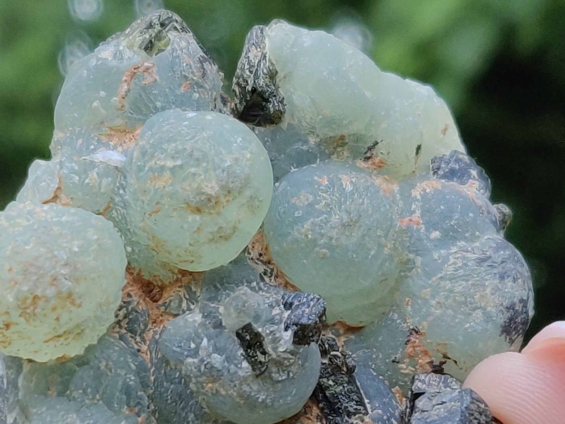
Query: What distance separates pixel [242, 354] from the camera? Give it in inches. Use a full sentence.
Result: From the viewpoint of this photo, pixel [242, 354] is 5.3 in away.
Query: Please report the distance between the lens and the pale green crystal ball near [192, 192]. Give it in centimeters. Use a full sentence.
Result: The pale green crystal ball near [192, 192] has a depth from the camera of 13.2 cm.
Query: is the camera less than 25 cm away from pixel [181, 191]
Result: yes
